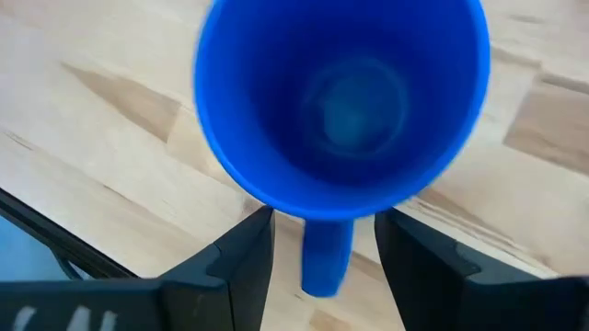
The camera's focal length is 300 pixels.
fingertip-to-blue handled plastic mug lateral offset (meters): right 0.013
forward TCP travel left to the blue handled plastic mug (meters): 0.075
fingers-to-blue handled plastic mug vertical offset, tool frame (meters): up 0.041
